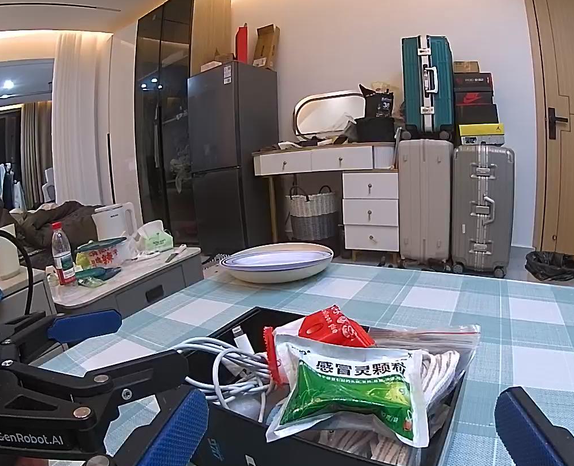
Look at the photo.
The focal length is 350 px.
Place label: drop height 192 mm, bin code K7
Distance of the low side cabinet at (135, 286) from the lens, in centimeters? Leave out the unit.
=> 104
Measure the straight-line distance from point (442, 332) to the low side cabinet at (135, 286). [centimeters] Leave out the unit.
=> 104
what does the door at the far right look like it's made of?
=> Wood
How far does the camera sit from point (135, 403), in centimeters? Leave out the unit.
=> 28
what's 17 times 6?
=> 17 times 6 is 102.
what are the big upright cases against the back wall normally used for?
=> Carrying clothes when travelling
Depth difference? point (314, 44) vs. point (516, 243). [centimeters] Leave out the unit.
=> 46
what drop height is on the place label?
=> 192 mm
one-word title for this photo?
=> Tabletop
